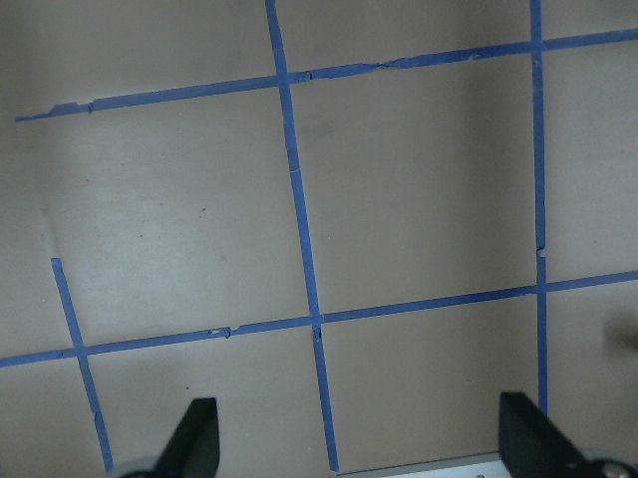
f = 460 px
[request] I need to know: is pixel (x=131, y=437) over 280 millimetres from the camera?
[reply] Yes.
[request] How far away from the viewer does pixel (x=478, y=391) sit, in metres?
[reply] Roughly 0.519 metres.
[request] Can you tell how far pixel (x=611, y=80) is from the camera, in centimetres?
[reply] Pixel (x=611, y=80) sits about 44.1 centimetres away.
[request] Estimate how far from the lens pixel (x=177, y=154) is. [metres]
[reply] 0.442 metres from the camera.
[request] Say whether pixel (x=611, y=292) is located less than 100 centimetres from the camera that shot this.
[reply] Yes.
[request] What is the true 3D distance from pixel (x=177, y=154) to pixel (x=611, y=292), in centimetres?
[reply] Somewhere around 47.1 centimetres.
